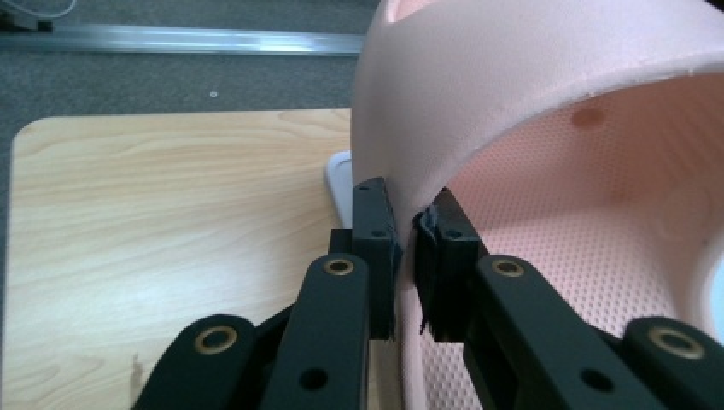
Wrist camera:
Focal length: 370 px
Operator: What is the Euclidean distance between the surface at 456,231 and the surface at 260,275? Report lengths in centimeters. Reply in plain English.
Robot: The Euclidean distance from the surface at 456,231 to the surface at 260,275 measures 25.4 cm.
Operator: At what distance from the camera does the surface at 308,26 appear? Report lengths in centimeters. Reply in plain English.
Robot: Looking through the camera, the surface at 308,26 is about 125.9 cm away.
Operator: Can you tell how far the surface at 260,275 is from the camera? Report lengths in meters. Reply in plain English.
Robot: The surface at 260,275 has a depth from the camera of 0.306 m.
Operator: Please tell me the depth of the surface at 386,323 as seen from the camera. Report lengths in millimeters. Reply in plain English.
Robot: The surface at 386,323 has a depth from the camera of 82 mm.
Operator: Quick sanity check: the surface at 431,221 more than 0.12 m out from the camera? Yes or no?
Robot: No.
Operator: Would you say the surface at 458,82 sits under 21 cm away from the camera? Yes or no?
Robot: Yes.
